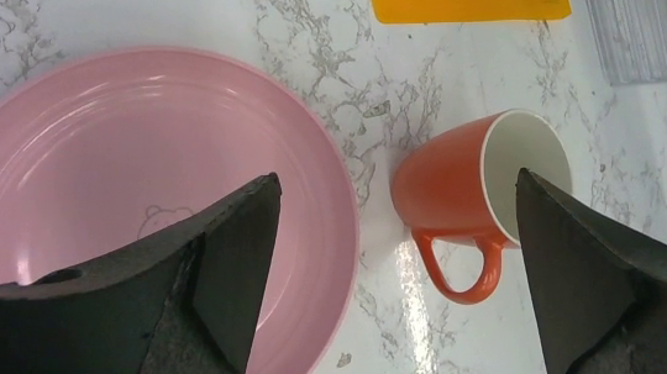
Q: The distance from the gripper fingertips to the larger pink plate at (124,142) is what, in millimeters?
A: 177
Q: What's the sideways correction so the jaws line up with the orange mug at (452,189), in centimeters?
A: right 3.2
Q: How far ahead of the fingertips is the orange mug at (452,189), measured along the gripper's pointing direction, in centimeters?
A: 6.8
